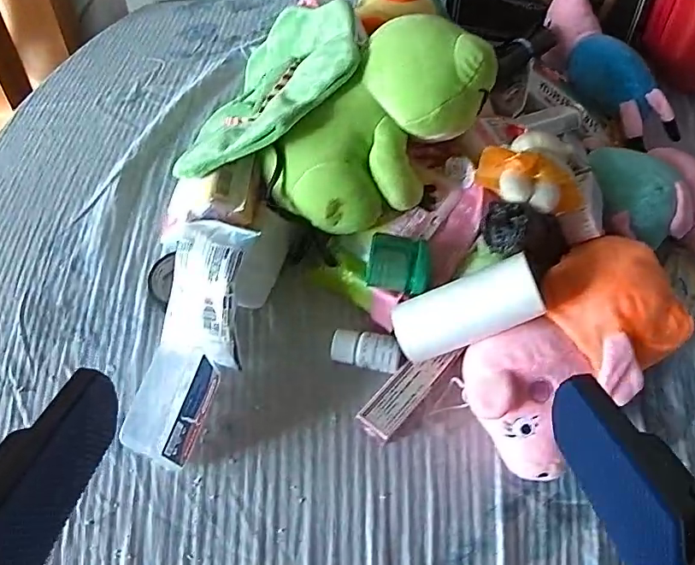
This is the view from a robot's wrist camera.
If I'm looking through this camera, how far away is the spot at pixel 605,91 in cm? Return JSON.
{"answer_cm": 48.9}
Which sits closer to the camera, the spot at pixel 461,210 or the spot at pixel 204,505, in this frame? Return JSON.
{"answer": "spot at pixel 204,505"}
What's the spatial distance between the spot at pixel 605,91 and the spot at pixel 461,210 in cm? Return JSON.
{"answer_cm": 25.0}
The spot at pixel 569,215 closer than 90 centimetres to the lens? Return JSON.
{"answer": true}
